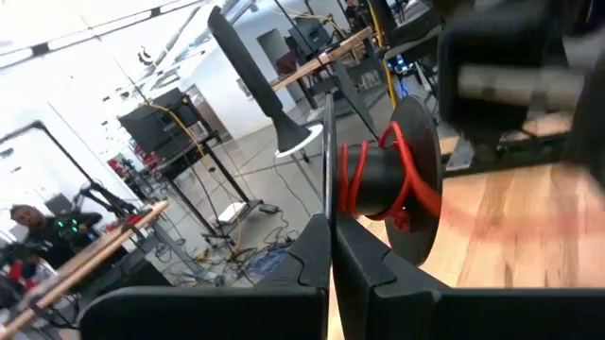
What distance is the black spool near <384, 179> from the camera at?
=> Roughly 0.13 meters.
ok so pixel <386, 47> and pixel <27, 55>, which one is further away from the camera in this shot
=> Pixel <27, 55>, I'd say.
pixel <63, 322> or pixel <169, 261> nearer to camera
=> Pixel <63, 322> is closer to the camera.
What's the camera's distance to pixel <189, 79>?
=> About 5.16 meters.
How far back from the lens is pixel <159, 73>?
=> It's roughly 4.94 meters from the lens.
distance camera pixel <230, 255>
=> 2.71 meters or so.
